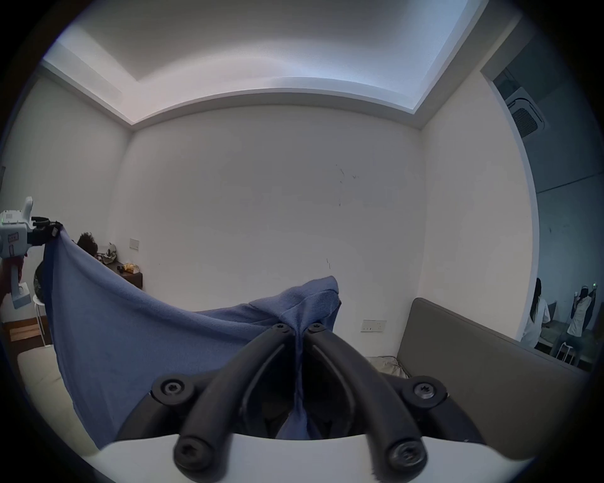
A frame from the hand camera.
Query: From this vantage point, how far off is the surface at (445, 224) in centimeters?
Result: 89cm
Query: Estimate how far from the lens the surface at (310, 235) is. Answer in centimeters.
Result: 115cm
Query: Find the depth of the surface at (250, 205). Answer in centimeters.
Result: 117cm
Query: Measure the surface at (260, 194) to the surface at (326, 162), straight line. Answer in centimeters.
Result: 51cm
